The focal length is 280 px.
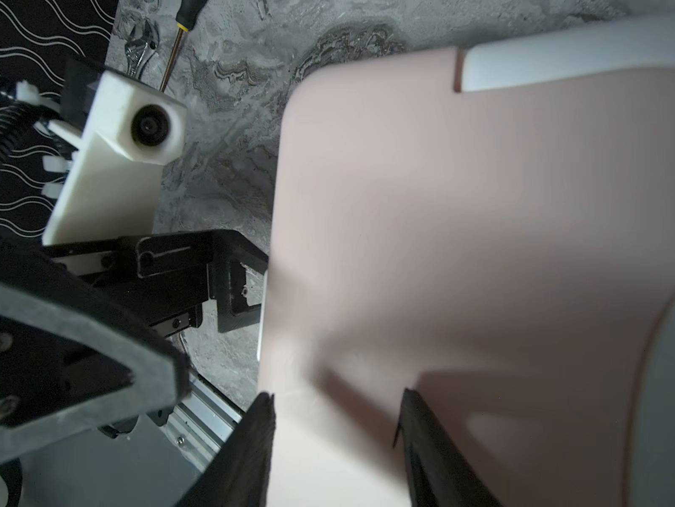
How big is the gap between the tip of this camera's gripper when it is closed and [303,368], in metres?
0.02

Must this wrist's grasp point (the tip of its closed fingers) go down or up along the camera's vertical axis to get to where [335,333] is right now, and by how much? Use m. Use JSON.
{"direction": "up", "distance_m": 0.023}

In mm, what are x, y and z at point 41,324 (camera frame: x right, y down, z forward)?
(-91, 20, 88)

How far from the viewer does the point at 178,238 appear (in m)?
0.17

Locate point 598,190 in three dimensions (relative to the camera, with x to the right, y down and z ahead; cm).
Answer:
(6.7, -1.5, 7.1)

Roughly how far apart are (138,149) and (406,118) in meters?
0.12

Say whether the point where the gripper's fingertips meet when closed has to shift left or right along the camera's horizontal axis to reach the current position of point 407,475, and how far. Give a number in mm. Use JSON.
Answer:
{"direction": "right", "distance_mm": 20}

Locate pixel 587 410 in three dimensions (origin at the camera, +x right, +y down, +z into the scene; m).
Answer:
(0.065, 0.038, 0.074)

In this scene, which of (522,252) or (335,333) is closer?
(522,252)

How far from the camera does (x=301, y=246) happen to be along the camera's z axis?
0.11m

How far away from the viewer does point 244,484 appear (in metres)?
0.07

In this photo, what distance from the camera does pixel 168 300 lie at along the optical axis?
0.17 metres

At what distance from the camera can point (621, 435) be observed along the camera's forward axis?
7.2 cm

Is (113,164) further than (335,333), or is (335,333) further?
(113,164)

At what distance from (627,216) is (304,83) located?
0.354 feet

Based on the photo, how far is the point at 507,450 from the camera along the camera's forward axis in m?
0.08

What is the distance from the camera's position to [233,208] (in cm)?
31.4

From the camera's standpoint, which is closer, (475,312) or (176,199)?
(475,312)

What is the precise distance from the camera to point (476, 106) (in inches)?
3.26

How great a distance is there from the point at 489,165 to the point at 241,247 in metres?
0.14

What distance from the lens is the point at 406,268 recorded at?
0.09 meters

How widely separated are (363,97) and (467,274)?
65mm

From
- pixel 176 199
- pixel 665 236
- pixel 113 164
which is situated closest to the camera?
pixel 665 236

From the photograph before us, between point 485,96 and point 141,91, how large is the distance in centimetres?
13.5

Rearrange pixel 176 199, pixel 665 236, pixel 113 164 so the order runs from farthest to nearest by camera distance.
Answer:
pixel 176 199
pixel 113 164
pixel 665 236

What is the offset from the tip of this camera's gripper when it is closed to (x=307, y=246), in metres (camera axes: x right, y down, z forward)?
(-0.013, -0.051, 0.010)

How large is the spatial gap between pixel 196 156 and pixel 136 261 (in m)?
0.23
